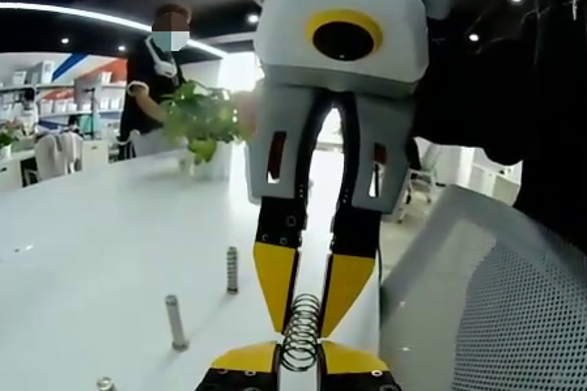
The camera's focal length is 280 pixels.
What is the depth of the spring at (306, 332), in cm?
13.2
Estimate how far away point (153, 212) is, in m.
0.546
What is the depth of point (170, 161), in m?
1.172
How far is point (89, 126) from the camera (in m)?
2.927
